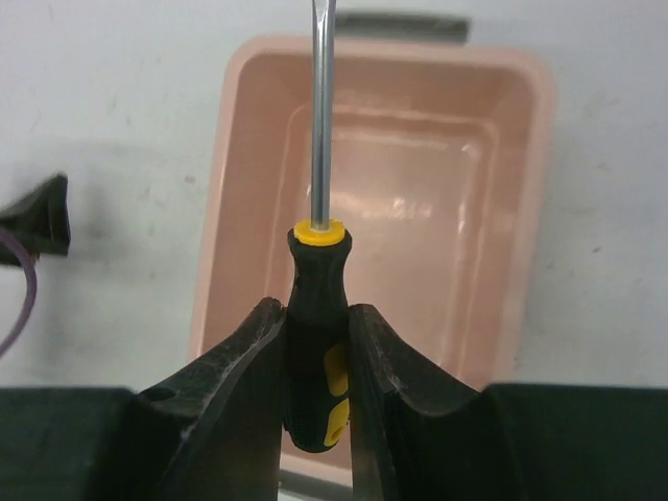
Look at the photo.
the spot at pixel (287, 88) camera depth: 359mm
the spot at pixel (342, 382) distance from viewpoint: 133mm
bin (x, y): (514, 197)
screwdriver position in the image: (318, 303)
